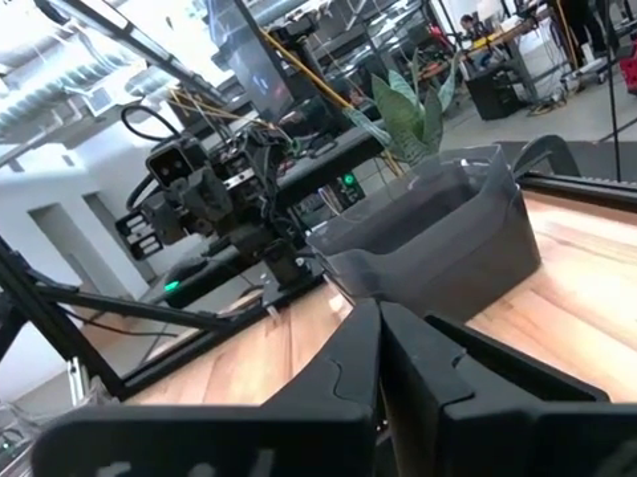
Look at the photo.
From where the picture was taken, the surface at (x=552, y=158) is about 596 millimetres away.
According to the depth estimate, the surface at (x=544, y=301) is 360 millimetres from the camera.
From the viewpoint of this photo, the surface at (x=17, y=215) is 4453 millimetres away.
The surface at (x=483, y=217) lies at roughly 378 millimetres from the camera.
